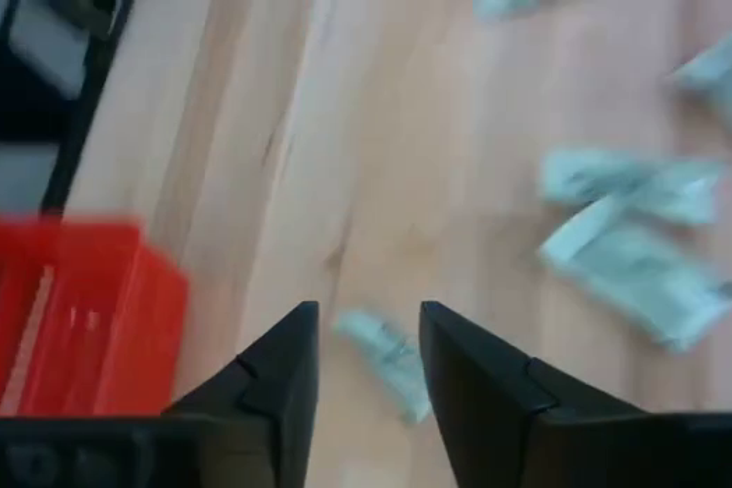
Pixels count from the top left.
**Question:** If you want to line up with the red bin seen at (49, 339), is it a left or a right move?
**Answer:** Left

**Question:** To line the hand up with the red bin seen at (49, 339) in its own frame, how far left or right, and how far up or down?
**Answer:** Left 17.1 centimeters, down 8.1 centimeters

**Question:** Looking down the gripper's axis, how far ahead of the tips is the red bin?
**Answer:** Approximately 12.2 centimeters

